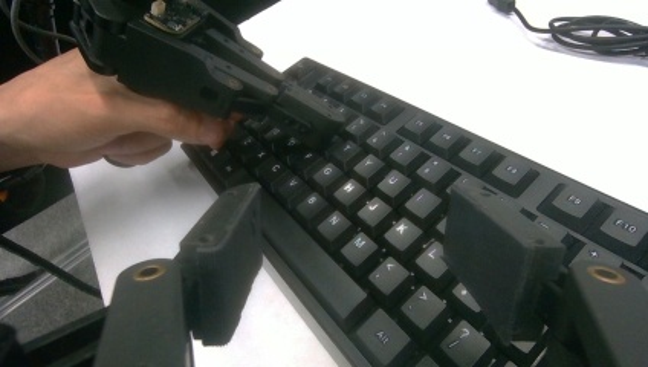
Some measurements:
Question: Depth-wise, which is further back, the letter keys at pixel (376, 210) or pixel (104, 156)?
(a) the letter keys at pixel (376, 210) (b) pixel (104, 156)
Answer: b

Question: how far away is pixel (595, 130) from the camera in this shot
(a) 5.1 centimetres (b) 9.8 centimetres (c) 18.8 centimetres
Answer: c

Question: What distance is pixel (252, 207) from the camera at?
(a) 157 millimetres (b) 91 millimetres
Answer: b

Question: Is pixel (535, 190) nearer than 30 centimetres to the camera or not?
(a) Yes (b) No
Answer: a

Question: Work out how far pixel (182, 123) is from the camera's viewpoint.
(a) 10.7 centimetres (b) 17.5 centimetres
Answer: b

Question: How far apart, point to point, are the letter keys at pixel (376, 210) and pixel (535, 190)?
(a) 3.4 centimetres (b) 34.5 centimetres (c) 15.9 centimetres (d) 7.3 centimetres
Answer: d

